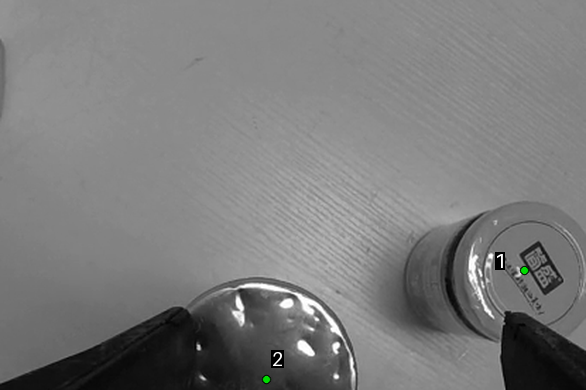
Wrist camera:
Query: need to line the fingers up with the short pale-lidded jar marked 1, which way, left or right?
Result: right
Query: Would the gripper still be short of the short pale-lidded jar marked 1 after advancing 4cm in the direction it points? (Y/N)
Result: Y
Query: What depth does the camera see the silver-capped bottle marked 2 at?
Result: 15.4cm
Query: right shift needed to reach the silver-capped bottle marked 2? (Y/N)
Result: N
